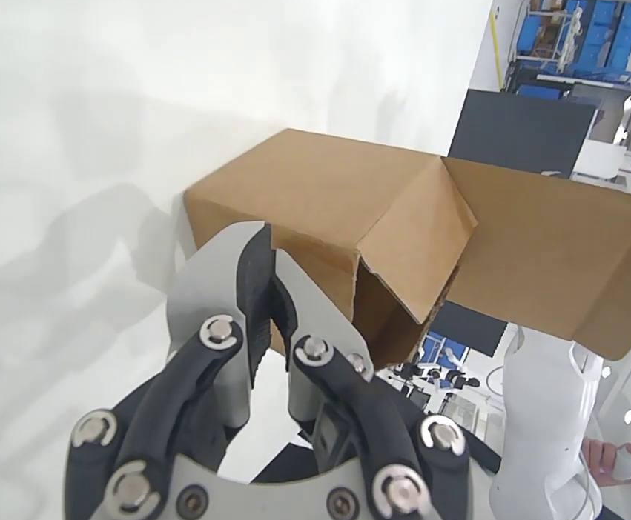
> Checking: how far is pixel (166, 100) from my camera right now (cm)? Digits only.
13
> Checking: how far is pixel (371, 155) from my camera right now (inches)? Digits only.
7
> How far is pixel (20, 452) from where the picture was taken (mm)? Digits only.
115
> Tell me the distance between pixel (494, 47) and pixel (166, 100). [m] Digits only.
5.29
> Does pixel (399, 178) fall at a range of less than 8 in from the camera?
yes
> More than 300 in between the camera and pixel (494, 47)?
no
